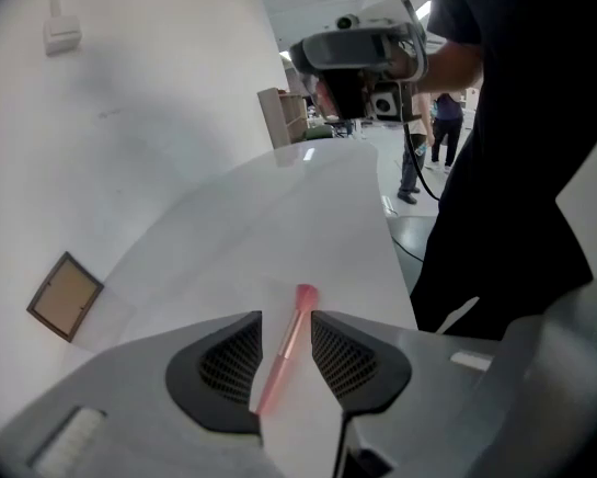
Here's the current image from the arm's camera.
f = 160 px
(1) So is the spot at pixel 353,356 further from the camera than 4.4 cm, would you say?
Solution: Yes
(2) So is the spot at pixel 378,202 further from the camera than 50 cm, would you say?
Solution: No
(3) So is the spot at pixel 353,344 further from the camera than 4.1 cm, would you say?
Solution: Yes
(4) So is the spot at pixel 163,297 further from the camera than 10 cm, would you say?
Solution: Yes
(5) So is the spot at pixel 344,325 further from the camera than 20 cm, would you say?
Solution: No
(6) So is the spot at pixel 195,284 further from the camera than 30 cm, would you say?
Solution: No
